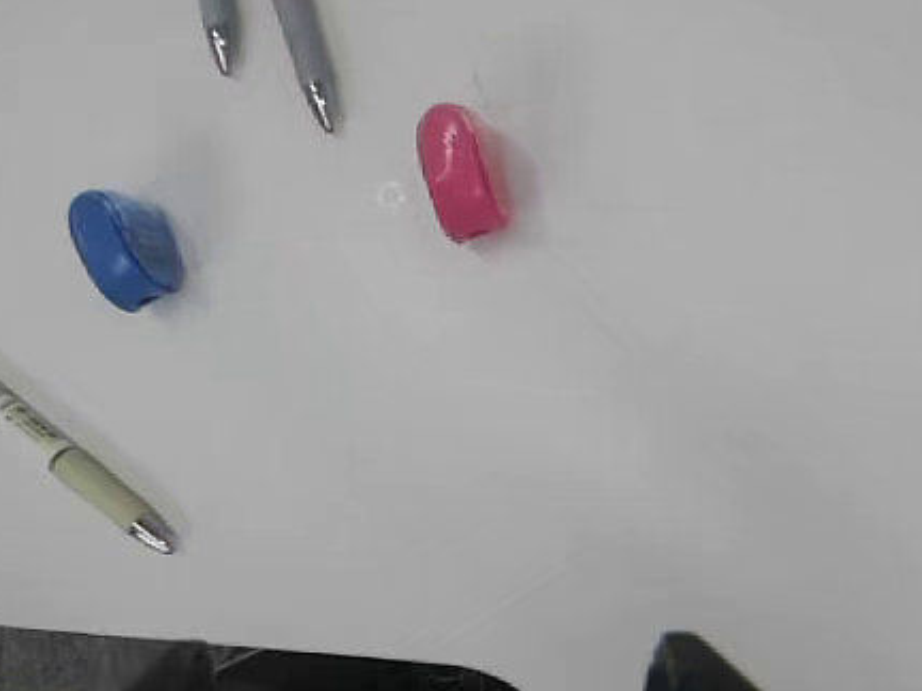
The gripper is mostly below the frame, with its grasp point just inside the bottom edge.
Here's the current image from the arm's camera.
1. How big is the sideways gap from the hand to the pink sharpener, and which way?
1.6 cm to the right
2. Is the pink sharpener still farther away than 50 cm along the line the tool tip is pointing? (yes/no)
No
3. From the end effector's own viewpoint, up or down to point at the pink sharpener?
Up
